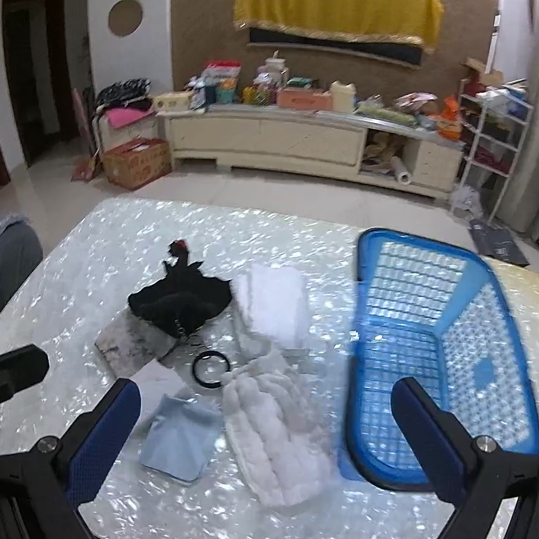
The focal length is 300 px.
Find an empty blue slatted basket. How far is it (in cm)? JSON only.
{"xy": [440, 366], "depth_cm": 32.7}
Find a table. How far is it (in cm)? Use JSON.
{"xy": [362, 522], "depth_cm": 21.1}
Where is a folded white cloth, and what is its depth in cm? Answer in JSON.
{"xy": [272, 302], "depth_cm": 35.5}
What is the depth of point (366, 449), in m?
0.15
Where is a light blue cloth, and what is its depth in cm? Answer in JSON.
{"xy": [182, 441], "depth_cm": 27.1}
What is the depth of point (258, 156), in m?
1.57
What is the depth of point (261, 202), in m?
1.42
